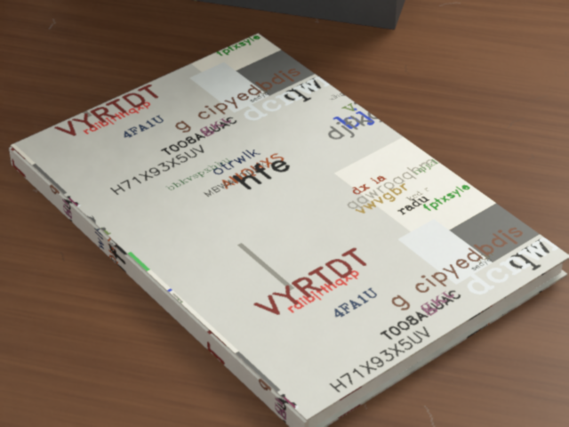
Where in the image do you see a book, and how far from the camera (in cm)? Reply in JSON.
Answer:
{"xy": [288, 228], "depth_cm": 61.8}

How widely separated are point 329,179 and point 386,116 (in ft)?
0.21

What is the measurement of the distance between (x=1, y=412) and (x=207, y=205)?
128mm

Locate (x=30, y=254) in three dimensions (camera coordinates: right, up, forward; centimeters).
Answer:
(-10.5, -1.7, 62.1)

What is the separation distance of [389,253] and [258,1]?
0.656 feet

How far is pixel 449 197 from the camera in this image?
633mm

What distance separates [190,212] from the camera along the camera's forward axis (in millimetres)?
625

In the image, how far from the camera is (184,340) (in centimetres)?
58.5

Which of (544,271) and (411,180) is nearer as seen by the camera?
(544,271)

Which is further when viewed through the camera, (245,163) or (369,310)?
(245,163)

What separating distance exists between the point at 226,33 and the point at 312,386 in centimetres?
24.8

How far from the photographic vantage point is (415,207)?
2.061 feet

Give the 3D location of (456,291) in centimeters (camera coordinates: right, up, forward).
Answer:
(6.8, -3.1, 59.0)

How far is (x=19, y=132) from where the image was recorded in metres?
0.68

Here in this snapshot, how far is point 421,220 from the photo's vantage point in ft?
2.04

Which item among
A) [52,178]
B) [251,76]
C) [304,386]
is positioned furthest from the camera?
[251,76]

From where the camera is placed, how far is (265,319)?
57.8 cm

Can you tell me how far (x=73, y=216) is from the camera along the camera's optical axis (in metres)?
0.63
